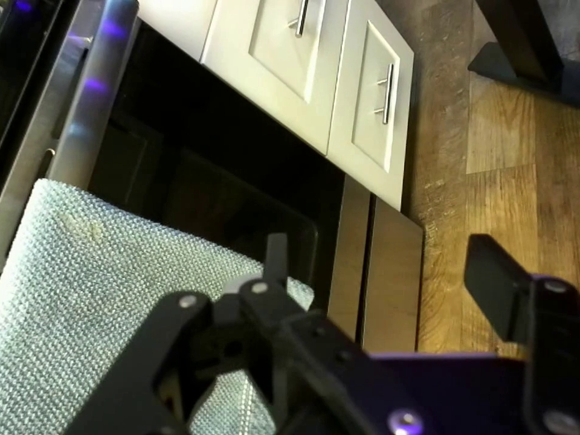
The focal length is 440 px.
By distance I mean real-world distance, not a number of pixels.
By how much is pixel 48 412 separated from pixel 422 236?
2.850 feet

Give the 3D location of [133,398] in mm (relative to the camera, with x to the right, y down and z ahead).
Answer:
(-29, 34, 83)

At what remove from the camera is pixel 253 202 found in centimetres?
64.4

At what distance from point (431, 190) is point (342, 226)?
385 millimetres

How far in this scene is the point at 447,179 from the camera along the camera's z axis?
42.06 inches

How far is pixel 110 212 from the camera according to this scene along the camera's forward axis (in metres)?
0.39

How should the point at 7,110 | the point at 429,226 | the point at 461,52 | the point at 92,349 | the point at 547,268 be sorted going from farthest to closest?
1. the point at 461,52
2. the point at 429,226
3. the point at 547,268
4. the point at 7,110
5. the point at 92,349

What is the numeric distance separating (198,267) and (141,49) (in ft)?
0.89

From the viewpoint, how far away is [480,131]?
3.450ft

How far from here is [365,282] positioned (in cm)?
84.5

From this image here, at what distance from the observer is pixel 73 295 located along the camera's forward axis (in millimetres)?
369

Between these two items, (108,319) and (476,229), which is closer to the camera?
(108,319)

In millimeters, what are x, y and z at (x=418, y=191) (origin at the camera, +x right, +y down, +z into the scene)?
(324, -65, 1111)

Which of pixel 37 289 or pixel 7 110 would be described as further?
pixel 7 110

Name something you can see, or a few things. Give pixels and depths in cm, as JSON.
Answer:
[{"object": "bare handle", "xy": [92, 103], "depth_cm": 41.6}, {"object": "towel", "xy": [78, 284], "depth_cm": 37.2}]

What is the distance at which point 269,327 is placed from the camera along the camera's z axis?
0.10 metres

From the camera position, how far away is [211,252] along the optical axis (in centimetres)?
44.8

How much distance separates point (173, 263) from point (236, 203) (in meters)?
0.20
